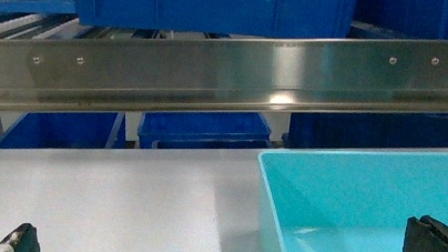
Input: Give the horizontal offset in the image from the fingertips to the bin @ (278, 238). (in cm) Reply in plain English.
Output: Centering the tool tip on the bin @ (278, 238) calls for a sideways translation of 6.6 cm to the right.
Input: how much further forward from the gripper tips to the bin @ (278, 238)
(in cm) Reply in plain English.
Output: Looking down the gripper's axis, the fingertips are behind the bin @ (278, 238) by 18.9 cm.
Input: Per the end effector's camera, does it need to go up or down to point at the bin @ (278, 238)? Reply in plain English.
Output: In the gripper's camera frame, the direction toward the bin @ (278, 238) is down.
